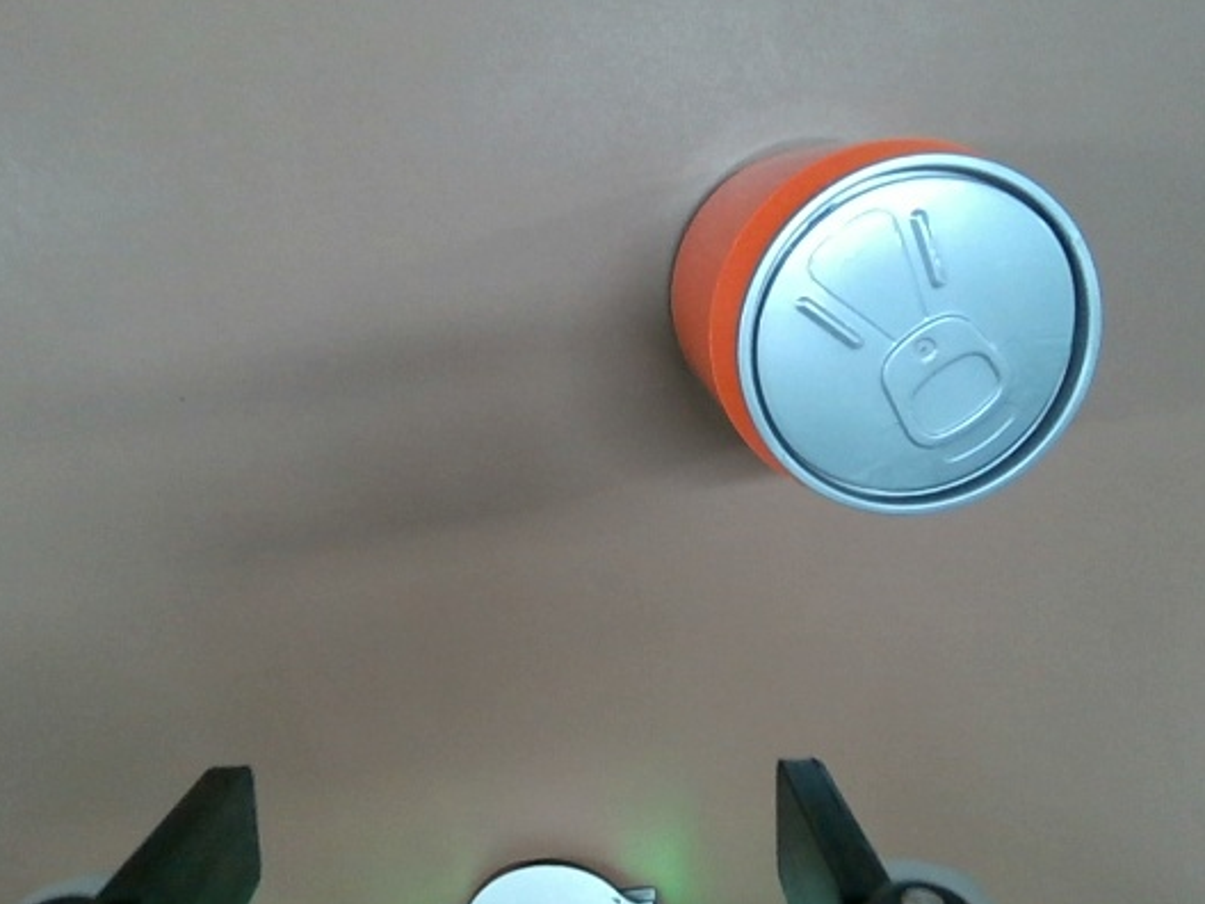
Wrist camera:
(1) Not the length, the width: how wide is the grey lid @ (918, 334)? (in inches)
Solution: ~6.3 in
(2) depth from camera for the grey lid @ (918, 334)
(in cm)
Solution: ~39.6 cm
